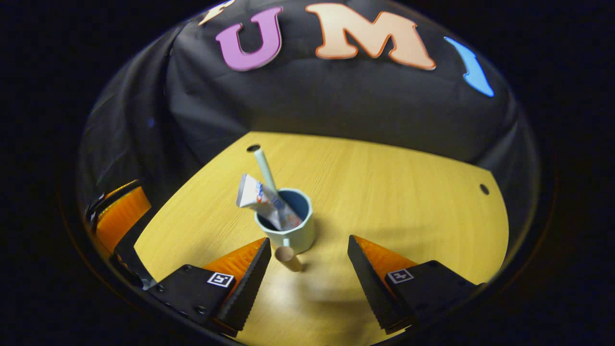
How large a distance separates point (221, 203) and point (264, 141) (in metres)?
0.386

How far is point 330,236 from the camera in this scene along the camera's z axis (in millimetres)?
287

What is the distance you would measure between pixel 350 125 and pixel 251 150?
0.412 meters

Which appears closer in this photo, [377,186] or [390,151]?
[377,186]

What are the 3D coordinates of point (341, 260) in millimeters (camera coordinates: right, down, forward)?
(62, 175, 242)

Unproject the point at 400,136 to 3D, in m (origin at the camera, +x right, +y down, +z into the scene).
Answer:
(0.350, -0.174, 0.489)

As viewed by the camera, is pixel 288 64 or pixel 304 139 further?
pixel 304 139

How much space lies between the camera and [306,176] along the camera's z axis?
0.442 metres

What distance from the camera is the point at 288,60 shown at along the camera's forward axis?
15.45 inches

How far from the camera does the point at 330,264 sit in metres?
0.238

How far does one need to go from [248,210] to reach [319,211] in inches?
6.80

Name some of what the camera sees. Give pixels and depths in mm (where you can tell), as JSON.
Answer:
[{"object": "pale cup", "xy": [294, 234], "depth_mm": 198}, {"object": "white toothpaste tube", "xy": [262, 199]}, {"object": "pale toothbrush handle", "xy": [266, 168]}, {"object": "yellow desktop", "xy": [384, 183], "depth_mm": 388}]

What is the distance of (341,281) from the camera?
20.6 cm

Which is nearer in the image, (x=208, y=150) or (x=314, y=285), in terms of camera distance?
(x=314, y=285)

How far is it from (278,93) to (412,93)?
0.495 meters

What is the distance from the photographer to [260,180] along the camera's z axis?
440 millimetres

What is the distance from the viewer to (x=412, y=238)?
24.9 cm

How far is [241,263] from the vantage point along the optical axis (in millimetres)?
93
